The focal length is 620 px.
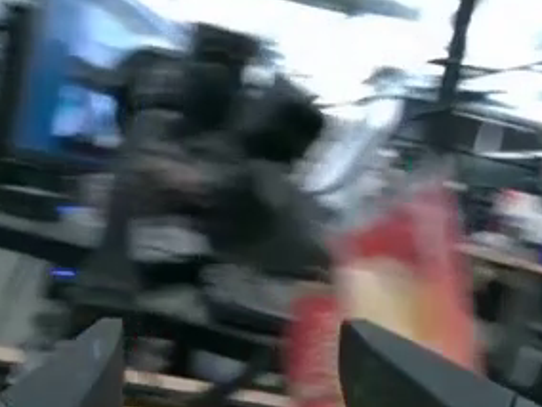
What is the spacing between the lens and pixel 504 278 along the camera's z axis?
14.323 feet

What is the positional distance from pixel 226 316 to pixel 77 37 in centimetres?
62.6

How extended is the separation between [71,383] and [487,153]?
16.546 feet

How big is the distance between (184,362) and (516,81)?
170.36 inches

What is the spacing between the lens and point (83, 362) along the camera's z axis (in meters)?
0.083

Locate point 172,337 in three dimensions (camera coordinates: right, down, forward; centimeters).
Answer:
(-16.9, 22.6, 102.7)

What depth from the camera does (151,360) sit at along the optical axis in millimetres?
1030

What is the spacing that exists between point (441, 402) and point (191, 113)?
374 mm

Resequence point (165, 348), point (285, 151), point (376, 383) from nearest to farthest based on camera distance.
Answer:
1. point (376, 383)
2. point (285, 151)
3. point (165, 348)

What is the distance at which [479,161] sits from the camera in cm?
486.2

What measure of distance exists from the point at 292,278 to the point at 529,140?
484.3 cm

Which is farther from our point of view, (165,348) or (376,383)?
(165,348)

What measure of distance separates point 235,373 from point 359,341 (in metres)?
0.676

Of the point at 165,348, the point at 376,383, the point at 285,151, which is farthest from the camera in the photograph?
the point at 165,348

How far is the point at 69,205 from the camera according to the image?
120.2 centimetres

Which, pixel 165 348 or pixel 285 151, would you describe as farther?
pixel 165 348

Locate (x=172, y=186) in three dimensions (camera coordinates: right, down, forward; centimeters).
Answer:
(-5.7, -1.0, 34.7)

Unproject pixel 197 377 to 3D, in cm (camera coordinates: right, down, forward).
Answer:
(-12.5, 29.1, 101.8)

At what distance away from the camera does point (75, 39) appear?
1188mm

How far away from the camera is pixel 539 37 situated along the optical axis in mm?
4612

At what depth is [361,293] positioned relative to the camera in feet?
0.980

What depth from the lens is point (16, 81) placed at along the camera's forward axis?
3.526ft
